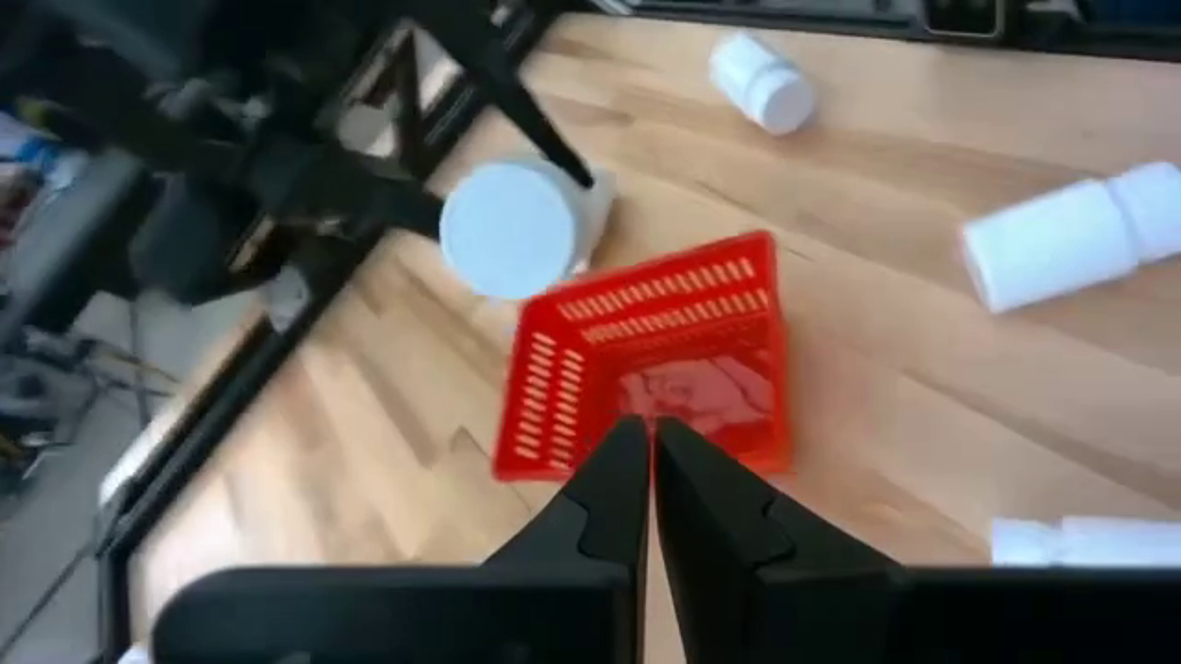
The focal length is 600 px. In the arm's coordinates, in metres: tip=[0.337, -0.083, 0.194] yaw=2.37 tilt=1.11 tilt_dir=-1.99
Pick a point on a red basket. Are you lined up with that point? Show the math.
Red basket: at (654, 340)
Going straight down, the gripper lands at: (896, 627)
Error right in the image ≈ -0.085 m
Error up in the image ≈ 0.165 m
Image right, in the arm's axes = (cos(yaw), sin(yaw)) = (cos(2.37), sin(2.37)) = (-0.717, 0.697)
Image up, in the arm's axes = (-sin(yaw), cos(yaw)) = (-0.697, -0.717)
Move = error right × image right + error up × image up = -0.085 × (-0.717, 0.697) + 0.165 × (-0.697, -0.717) = (-0.054, -0.178) m
Goal = tip + move = (0.337, -0.083) + (-0.054, -0.178) = (0.283, -0.261) m
Distance to move = √((-0.054)² + (-0.178)²) = 0.186 m
Lined up (within 0.02 m)? 0.186 ≥ 0.02, so no
